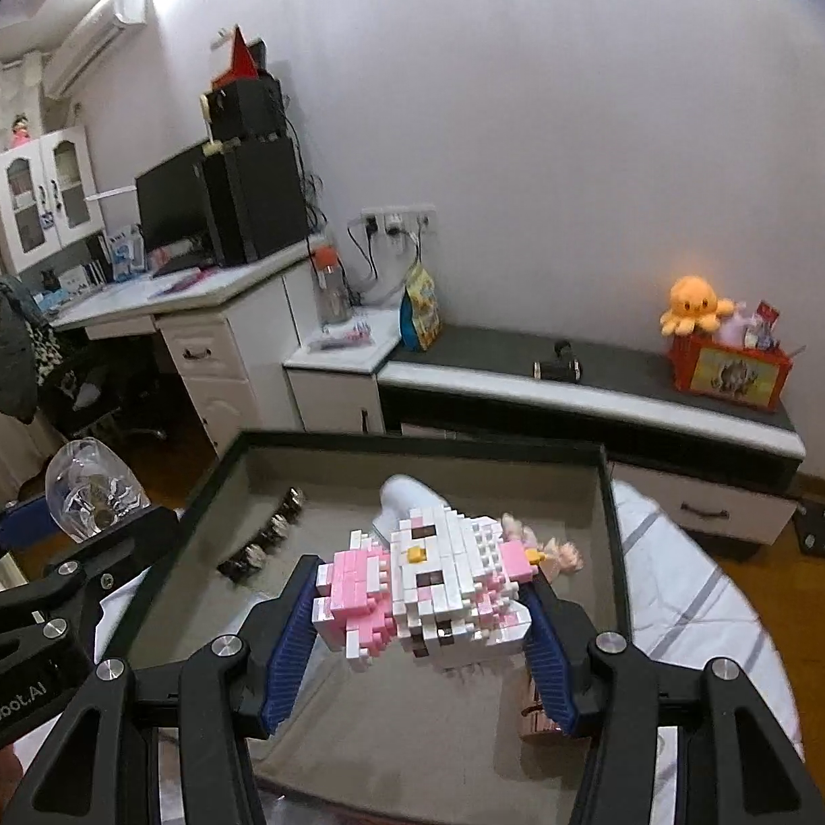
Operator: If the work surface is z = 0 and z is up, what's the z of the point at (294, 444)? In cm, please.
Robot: roughly 4.1cm
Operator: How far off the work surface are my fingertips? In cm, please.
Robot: roughly 11.9cm
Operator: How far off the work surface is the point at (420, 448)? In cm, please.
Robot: roughly 4.2cm
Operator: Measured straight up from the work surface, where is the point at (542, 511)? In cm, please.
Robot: roughly 0.0cm
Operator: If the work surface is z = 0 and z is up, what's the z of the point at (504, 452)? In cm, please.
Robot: roughly 4.2cm
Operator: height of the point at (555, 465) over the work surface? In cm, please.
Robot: roughly 3.6cm
